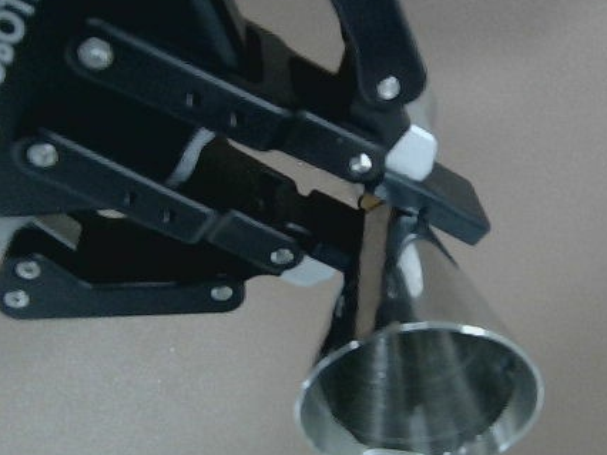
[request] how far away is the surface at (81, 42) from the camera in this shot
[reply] 114 millimeters.
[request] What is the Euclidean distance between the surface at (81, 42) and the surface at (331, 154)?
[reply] 50 millimeters.
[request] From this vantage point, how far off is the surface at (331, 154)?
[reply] 135 millimeters.
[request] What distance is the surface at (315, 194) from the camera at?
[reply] 166 millimeters.
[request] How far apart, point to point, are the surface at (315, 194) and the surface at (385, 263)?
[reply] 39 millimeters.
